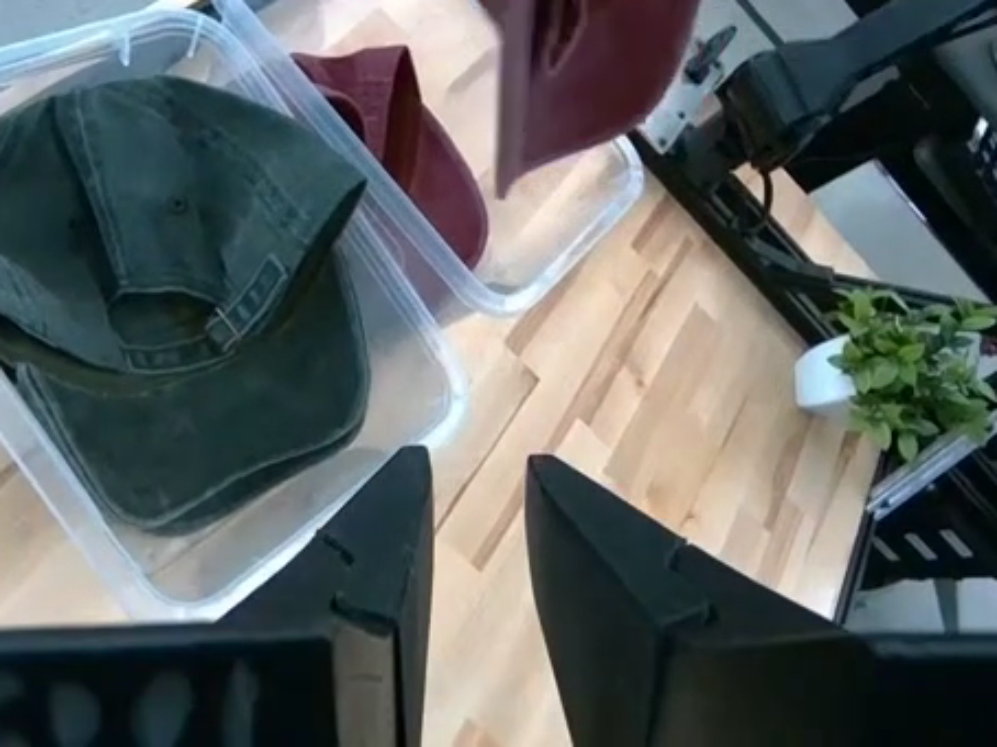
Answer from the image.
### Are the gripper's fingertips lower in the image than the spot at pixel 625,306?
Yes.

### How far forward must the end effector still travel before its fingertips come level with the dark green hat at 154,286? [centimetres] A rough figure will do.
Close to 24 cm.

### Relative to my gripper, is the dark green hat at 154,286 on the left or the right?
I'm going with left.

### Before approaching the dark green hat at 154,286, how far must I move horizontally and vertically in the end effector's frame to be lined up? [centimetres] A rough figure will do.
You'd move 14 cm left and 3 cm down.

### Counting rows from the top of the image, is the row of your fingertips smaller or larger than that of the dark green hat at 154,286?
The row number is larger for the fingertips.

